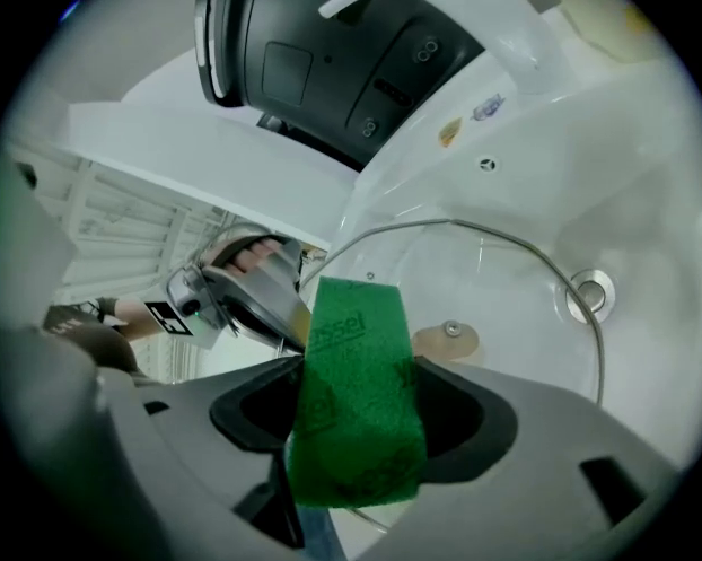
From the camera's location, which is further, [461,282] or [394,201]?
[394,201]

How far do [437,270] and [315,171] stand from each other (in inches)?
16.54

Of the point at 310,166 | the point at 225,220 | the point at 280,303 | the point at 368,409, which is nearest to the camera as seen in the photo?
the point at 368,409

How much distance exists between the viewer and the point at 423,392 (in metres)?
0.073

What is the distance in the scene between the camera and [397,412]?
0.072m

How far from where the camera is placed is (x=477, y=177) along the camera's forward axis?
14.5cm

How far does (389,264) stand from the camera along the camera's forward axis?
0.898 ft

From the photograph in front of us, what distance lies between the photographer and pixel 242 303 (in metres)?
0.125

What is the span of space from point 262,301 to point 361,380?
0.291 feet

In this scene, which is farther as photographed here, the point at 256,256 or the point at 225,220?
the point at 225,220

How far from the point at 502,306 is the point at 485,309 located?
0.021 meters

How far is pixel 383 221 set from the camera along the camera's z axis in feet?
1.172

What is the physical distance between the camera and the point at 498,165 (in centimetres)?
11.6

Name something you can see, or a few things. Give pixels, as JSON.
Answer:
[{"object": "glass pot lid", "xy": [503, 273]}, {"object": "sponge", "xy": [361, 329]}]

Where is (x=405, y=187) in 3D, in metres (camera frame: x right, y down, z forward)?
(0.084, -0.144, 0.236)

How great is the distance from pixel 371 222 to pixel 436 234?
171mm

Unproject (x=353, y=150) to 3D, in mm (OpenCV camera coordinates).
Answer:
(6, -394, 439)

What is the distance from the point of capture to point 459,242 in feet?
0.710
